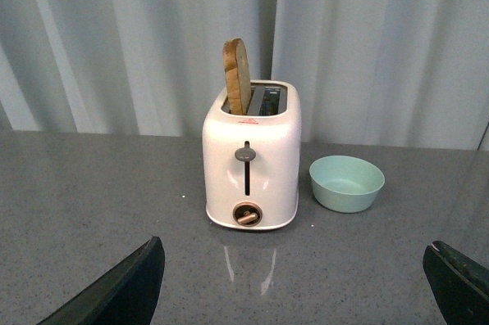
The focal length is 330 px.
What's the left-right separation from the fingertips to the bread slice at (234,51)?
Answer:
left by 44 millimeters
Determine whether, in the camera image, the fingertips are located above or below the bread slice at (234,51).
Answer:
below
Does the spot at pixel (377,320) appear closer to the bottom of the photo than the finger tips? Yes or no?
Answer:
yes
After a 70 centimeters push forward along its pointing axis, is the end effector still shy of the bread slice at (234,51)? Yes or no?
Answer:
no
